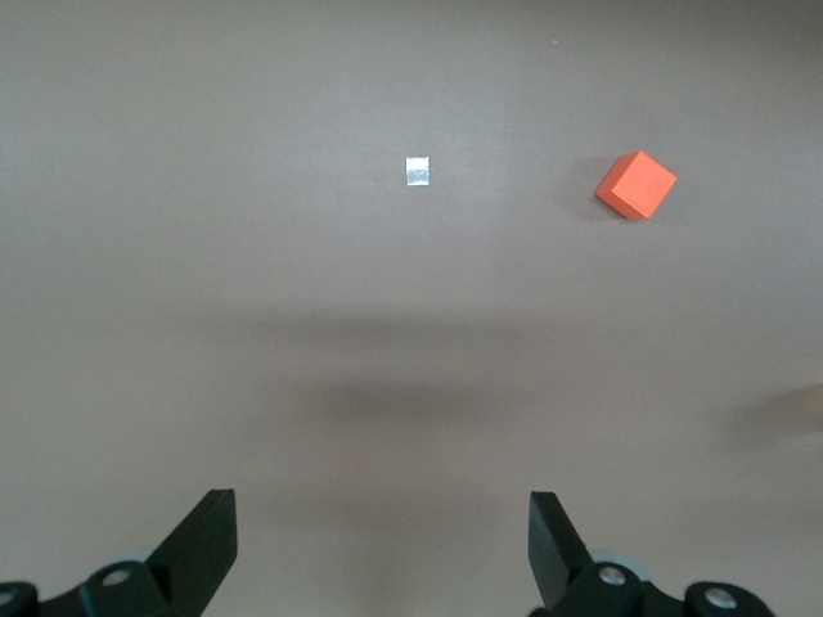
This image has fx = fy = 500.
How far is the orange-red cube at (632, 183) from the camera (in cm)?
50.9
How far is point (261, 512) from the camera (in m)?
0.609
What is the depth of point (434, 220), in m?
0.549
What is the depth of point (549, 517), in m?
0.131
